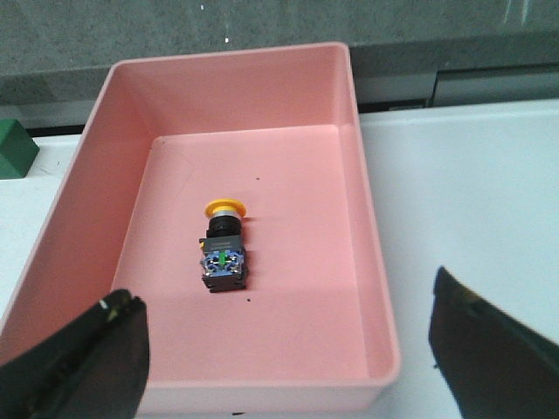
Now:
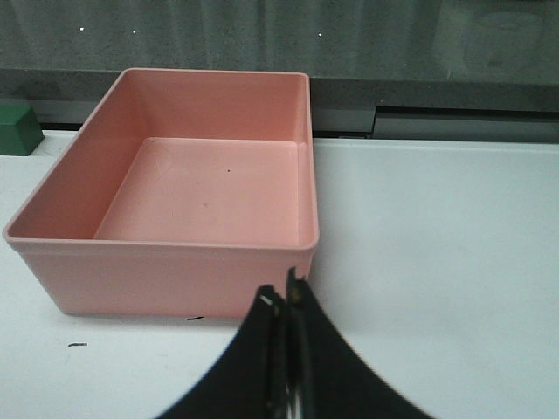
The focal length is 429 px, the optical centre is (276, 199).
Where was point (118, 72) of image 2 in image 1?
[107, 66]
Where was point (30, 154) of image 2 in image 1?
[25, 175]
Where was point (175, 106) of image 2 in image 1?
[182, 100]
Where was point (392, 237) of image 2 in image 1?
[475, 264]
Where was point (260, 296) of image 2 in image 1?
on the gripper
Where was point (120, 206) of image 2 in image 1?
[134, 245]
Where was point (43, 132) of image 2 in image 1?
[35, 141]
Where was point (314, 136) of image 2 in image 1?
[360, 115]
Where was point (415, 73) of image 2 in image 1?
[491, 21]
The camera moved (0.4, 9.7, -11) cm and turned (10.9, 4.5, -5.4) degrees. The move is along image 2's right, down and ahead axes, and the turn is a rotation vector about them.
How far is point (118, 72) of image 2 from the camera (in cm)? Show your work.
In image 1: (107, 66)
Lens distortion: small
With the camera's turn undone = (107, 66) rotated by (-10.9, -4.5, 5.4) degrees = (85, 132)
Disparity in y = 132 - 72 = 60 px
Pixels from centre = 132 - 199 = -67 px
Depth = (focal length · move down - pixels from centre · move ahead) / disparity = (429 · 9.7 - (-67) · (-11)) / 60 = (4161.3 - 737) / 60 = 3424.3 / 60 = 57.1 cm
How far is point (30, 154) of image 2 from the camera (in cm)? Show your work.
In image 1: (25, 175)
Lens distortion: small
With the camera's turn undone = (25, 175) rotated by (-10.9, -4.5, 5.4) degrees = (-23, 231)
Disparity in y = 231 - 154 = 77 px
Pixels from centre = 231 - 199 = 32 px
Depth = (focal length · move down - pixels from centre · move ahead) / disparity = (429 · 9.7 - 32 · (-11)) / 77 = (4161.3 - (-352)) / 77 = 4513.3 / 77 = 58.6 cm
